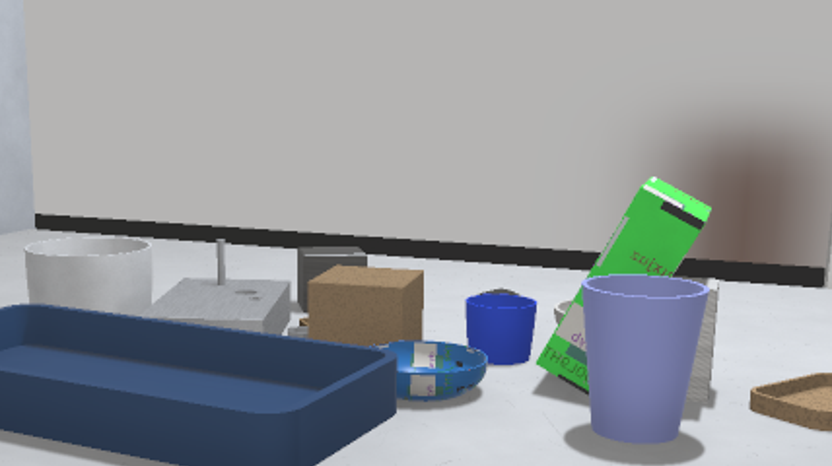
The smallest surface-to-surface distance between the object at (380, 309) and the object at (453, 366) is 0.005 m.
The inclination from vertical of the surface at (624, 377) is 7°.
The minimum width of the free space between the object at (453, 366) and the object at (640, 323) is 0.079 m.
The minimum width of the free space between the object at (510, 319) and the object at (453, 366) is 0.042 m.
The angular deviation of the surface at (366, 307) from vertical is 0°.
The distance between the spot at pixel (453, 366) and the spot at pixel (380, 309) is 0.068 m.
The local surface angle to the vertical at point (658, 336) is 7°.
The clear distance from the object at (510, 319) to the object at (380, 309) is 0.036 m.
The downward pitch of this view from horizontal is 8°.
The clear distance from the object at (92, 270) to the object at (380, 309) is 0.160 m.
